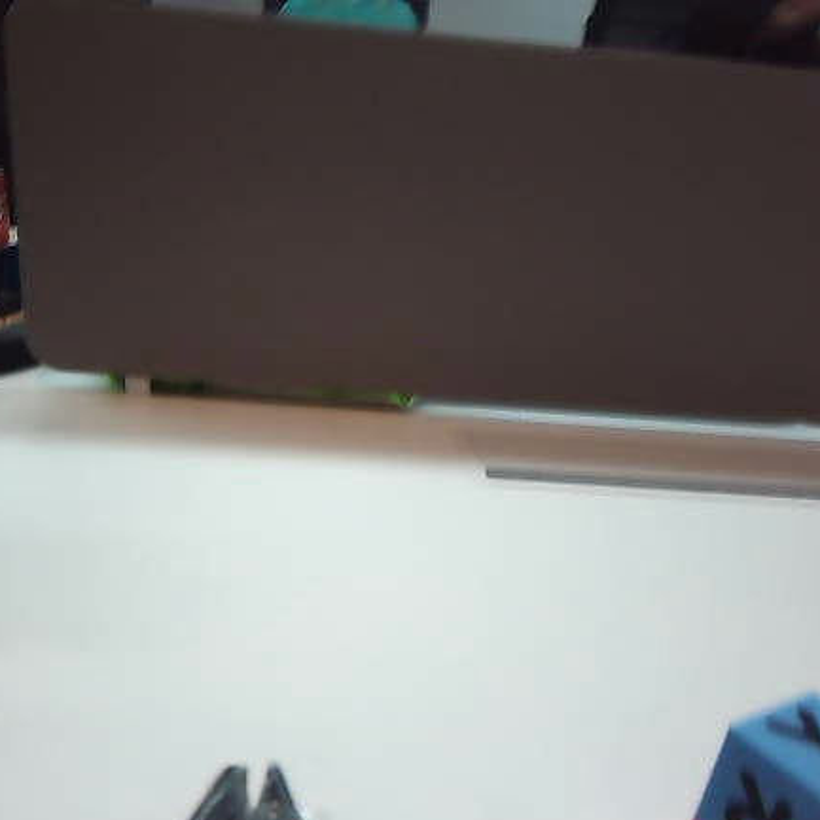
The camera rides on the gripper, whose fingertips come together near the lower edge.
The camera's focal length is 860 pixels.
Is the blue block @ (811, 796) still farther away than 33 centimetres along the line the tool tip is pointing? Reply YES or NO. NO
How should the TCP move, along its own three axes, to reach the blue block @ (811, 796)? 0.172 metres to the right, 0.170 metres down and 0.143 metres forward
